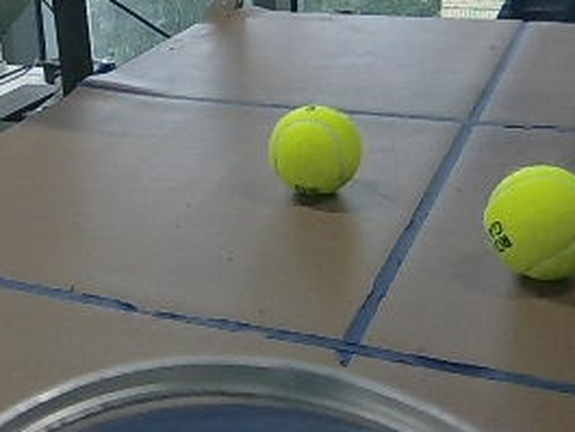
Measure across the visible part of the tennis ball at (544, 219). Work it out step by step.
Physical span ≈ 6.6 cm
Edges: (544, 166), (544, 278)
Span in pixels = 278 - 166 = 112 px
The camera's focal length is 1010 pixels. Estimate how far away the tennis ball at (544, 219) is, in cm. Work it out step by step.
Depth = focal length · physical span / span in pixels = 1010 · 6.6 / 112 = 59.5 cm
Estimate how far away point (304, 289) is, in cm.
61.8
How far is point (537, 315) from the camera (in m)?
0.572
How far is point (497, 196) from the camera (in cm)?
60.9
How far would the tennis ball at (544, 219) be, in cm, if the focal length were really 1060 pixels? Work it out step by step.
Depth = focal length · physical span / span in pixels = 1060 · 6.6 / 112 = 62.5 cm
